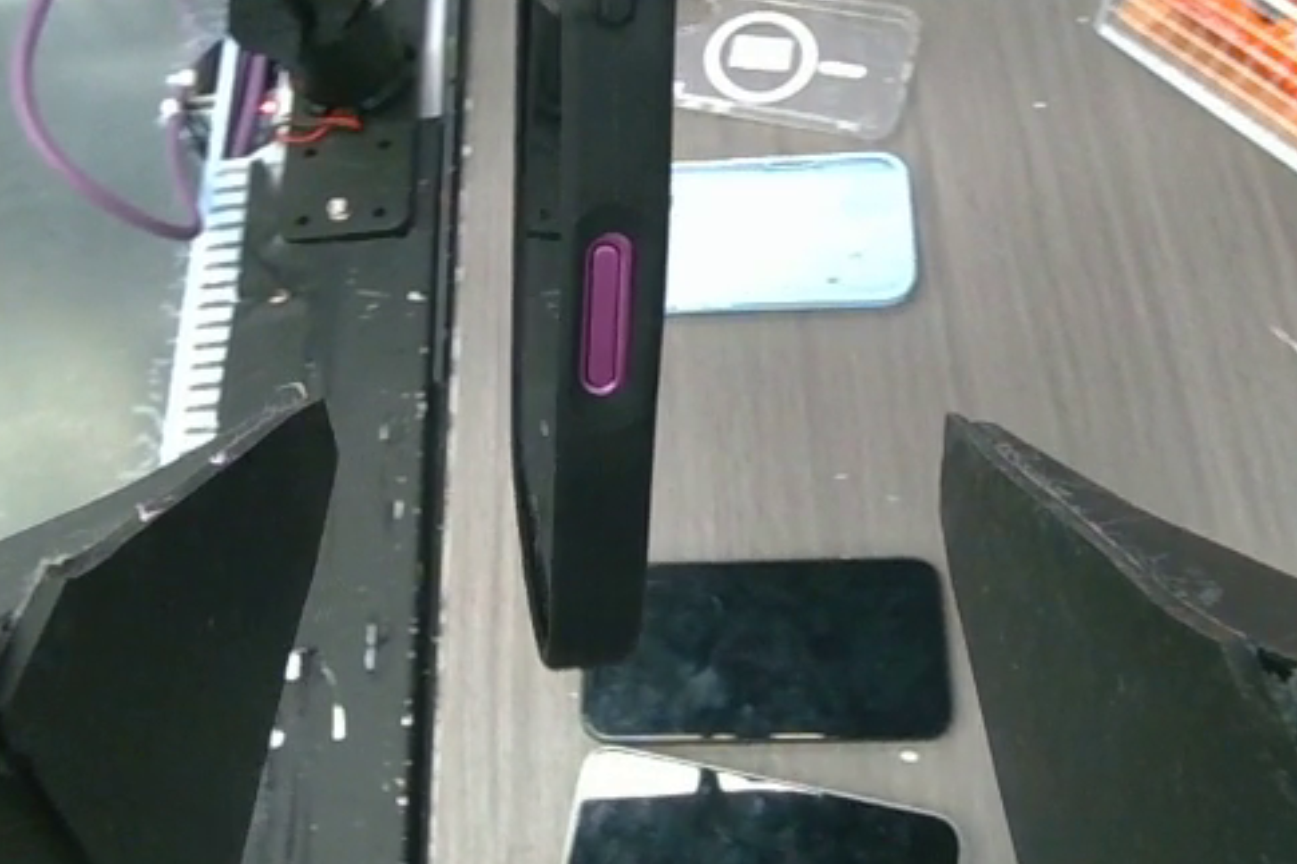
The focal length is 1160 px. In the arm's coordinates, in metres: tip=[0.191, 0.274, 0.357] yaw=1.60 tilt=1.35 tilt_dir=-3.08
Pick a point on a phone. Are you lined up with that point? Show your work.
Phone: at (728, 857)
Spot straight below the gripper: (629, 436)
Gap right in the image ~ -0.012 m, after correcting for the viewing angle (in raw pixels, the point is right of the landing spot)
Gap up in the image ~ -0.044 m
Image right, in the arm's axes = (cos(yaw), sin(yaw)) = (cos(1.60), sin(1.60)) = (-0.029, 1.000)
Image up, in the arm's axes = (-sin(yaw), cos(yaw)) = (-1.000, -0.029)
Move = gap right * image right + gap up * image up = -0.012 * (-0.029, 1.000) + (-0.044) * (-1.000, -0.029) = (0.044, -0.011) m
Goal = tip + move = (0.191, 0.274) + (0.044, -0.011) = (0.235, 0.263) m
Length of the move = sqrt(0.044**2 + (-0.011)**2) = 0.045 m
Lined up (within 0.02 m)? 0.045 >= 0.02, so no
